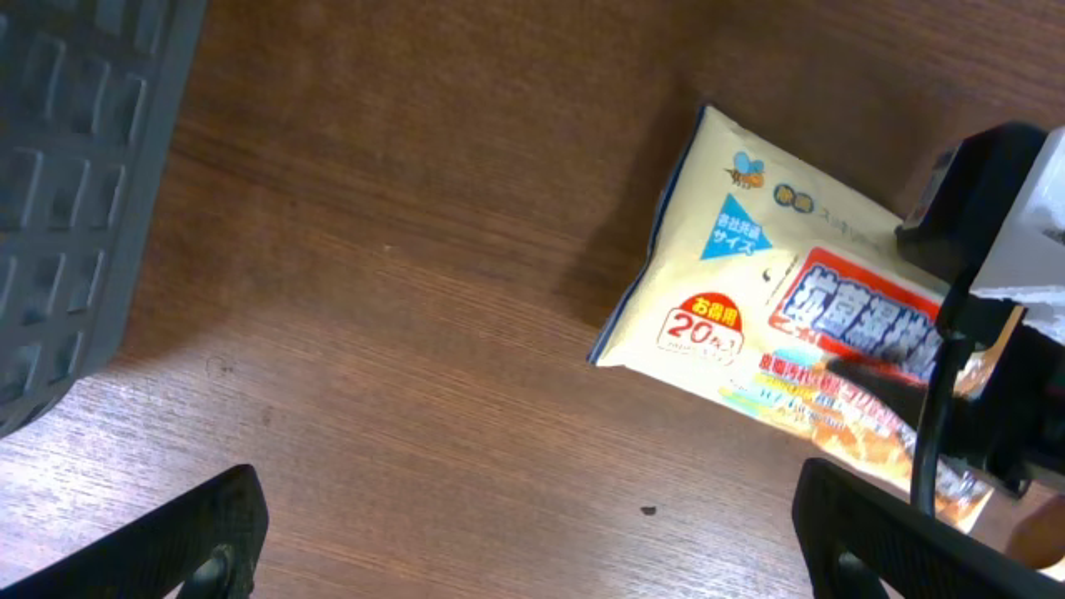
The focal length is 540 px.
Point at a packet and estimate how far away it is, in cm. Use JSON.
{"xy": [777, 288], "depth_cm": 25.5}
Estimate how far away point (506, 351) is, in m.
0.28
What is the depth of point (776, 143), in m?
0.28
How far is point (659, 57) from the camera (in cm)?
27.1
